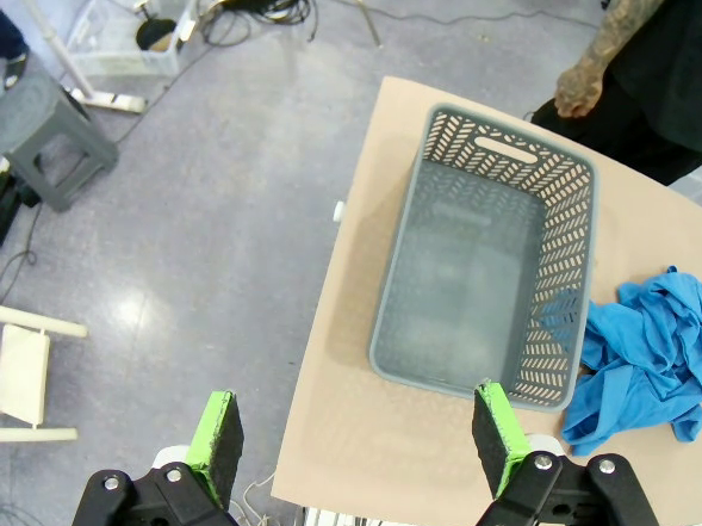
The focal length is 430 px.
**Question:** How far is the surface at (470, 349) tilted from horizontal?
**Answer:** around 0 degrees

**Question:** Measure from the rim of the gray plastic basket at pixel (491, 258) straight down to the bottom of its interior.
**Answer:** around 11.9 cm

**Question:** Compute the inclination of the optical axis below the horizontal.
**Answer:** around 78 degrees

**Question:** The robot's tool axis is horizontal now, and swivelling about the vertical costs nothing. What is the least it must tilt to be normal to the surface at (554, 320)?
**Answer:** around 2 degrees

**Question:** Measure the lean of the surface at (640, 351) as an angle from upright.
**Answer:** around 65 degrees

